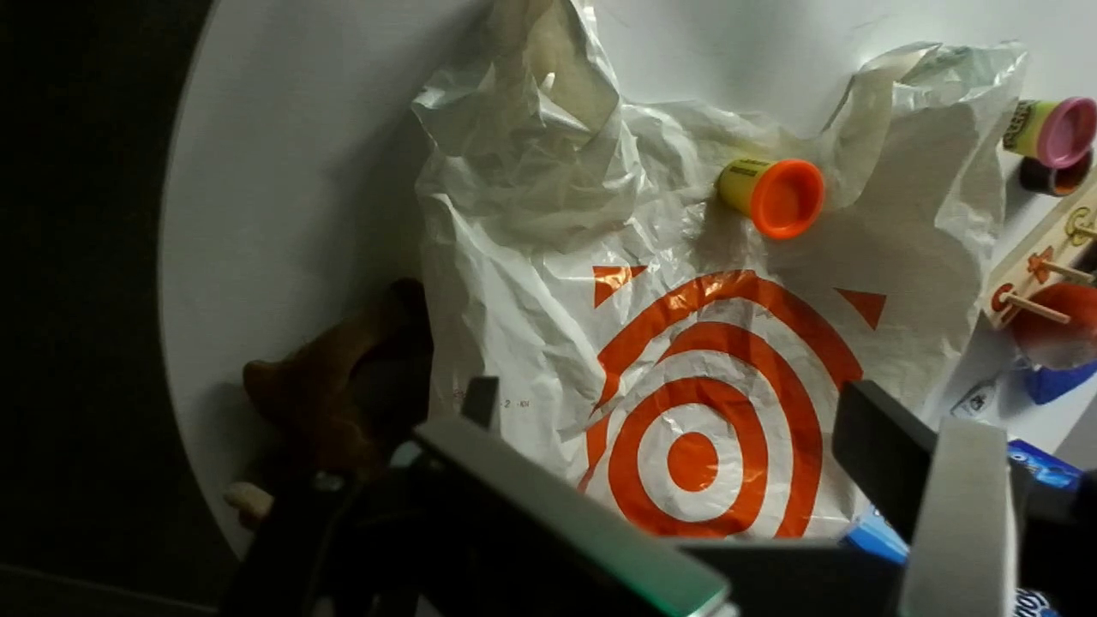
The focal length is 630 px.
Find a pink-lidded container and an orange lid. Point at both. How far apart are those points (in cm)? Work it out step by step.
Pink-lidded container: at (1068, 132), depth ≈ 47.6 cm
Orange lid: at (788, 199), depth ≈ 41.0 cm
Gap in the image plane ≈ 24.4 cm
Depth gap = 47.6 − 41.0 = 6.6 cm
Distance = √(gap in the image plane² + depth gap²) = √(24.4² + 6.6²) = 25.3 cm
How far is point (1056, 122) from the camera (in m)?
0.465
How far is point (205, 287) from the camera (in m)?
0.367
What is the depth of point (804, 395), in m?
0.478
